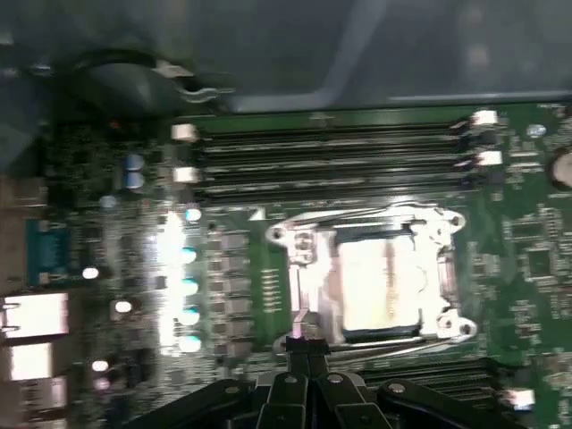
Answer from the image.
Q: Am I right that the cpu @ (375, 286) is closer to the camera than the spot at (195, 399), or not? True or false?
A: False.
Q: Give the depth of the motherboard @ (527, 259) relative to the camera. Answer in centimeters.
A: 19.0
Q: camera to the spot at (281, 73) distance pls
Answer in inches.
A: 6.2
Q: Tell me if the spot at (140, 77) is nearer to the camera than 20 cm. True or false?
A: True.
